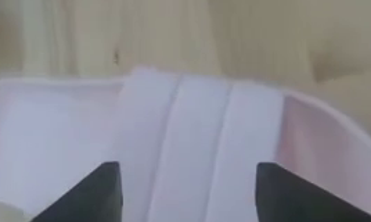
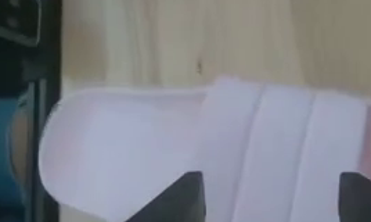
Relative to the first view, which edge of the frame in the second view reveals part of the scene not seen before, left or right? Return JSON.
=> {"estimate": "left"}
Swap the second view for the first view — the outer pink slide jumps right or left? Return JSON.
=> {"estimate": "left"}
